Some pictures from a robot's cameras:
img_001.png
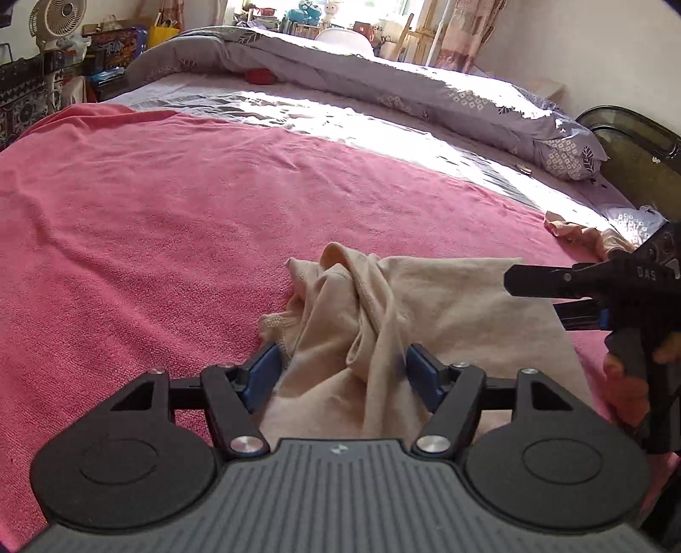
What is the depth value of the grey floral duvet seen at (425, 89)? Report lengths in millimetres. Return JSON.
{"value_mm": 902}
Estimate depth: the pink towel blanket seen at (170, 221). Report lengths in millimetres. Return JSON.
{"value_mm": 222}
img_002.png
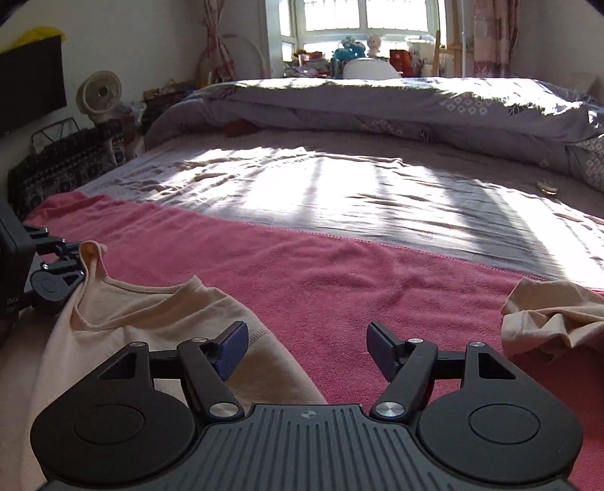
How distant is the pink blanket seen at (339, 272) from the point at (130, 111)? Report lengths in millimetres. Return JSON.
{"value_mm": 1996}
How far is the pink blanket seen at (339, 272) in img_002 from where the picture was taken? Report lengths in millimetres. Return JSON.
{"value_mm": 276}
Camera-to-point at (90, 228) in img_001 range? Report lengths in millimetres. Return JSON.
{"value_mm": 190}
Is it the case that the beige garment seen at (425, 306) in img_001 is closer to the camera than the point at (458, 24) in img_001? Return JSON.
{"value": true}
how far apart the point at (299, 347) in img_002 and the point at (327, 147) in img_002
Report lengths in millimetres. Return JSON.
{"value_mm": 550}
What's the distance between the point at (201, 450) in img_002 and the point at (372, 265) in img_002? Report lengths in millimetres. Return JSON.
{"value_mm": 259}
